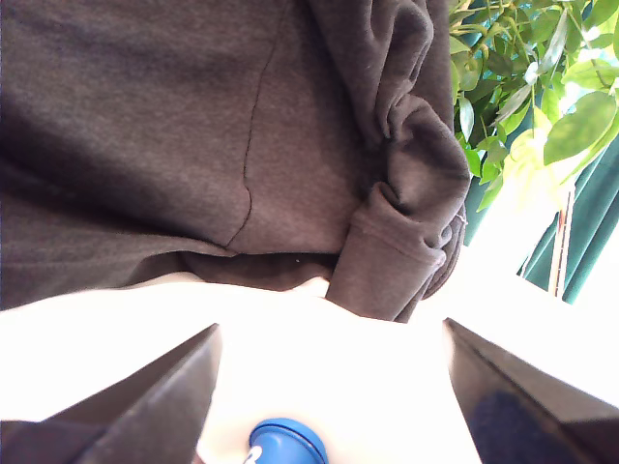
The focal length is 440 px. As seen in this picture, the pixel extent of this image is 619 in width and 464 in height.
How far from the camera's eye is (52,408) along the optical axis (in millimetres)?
210

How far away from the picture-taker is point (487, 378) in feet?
0.329

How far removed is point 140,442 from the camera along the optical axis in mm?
86

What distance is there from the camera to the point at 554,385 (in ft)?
0.292

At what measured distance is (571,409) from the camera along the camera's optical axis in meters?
0.080

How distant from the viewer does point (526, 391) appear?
87 mm

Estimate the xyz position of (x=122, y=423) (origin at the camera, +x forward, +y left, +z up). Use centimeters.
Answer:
(8.0, 3.5, -3.5)

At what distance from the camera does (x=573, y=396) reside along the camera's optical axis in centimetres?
8.4

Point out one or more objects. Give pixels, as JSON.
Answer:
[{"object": "blue coffee capsule", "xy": [285, 444]}]

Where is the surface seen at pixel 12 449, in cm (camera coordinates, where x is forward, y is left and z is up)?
(5.5, 3.8, -2.8)

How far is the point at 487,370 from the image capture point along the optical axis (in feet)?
0.328
